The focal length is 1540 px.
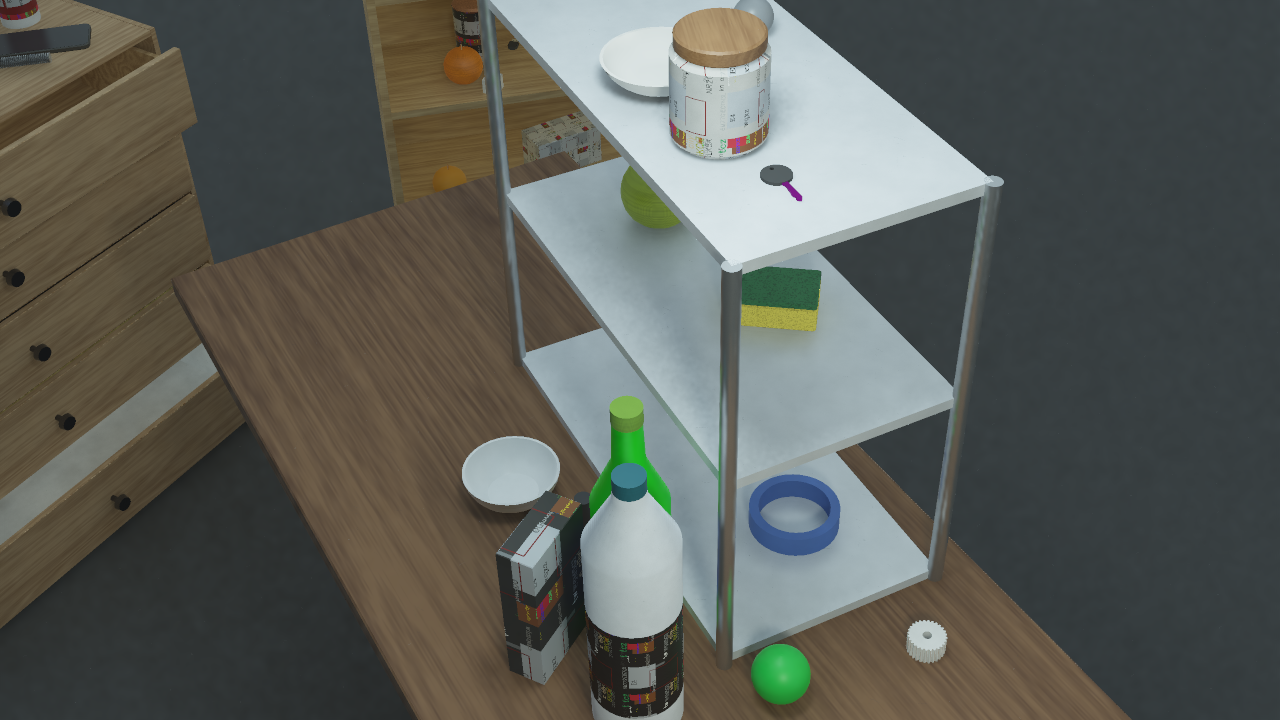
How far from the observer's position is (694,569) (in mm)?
1594

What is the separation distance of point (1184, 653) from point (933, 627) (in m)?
0.964

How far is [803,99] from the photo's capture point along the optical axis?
138.4 centimetres

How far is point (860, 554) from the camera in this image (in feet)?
5.262

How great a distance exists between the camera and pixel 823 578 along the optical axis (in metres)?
1.580

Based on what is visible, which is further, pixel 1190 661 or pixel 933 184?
pixel 1190 661

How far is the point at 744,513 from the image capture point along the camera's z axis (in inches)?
65.06

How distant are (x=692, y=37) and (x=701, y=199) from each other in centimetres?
13.3

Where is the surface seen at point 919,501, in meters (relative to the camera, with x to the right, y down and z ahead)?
(0.464, 0.235, 2.559)

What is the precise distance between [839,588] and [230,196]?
2114 millimetres

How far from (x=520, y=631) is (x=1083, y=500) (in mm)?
1381

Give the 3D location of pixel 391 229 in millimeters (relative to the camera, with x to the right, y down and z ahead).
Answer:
(-337, -177, 2087)

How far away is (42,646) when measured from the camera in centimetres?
236.7

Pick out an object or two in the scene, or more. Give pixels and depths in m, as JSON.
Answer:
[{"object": "bowl", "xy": [510, 473], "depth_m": 1.718}, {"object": "box", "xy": [542, 586], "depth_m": 1.423}]

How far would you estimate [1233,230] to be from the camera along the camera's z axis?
10.220 ft

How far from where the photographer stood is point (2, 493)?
2394mm

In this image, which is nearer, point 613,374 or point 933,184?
point 933,184

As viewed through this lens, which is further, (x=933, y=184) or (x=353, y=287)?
(x=353, y=287)
